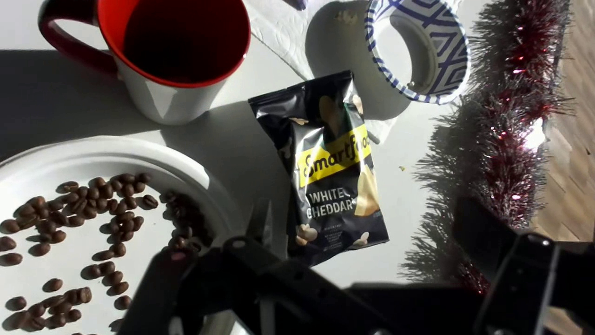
Depth estimate for the spot at pixel (49, 307), please.
Roughly 9.4 inches.
Depth estimate for the black packet at (325, 169), please.
Roughly 11.4 inches.
Depth estimate for the spot at pixel (168, 171), please.
Roughly 10.7 inches.
Depth estimate for the spot at pixel (190, 158), please.
Roughly 11.0 inches.
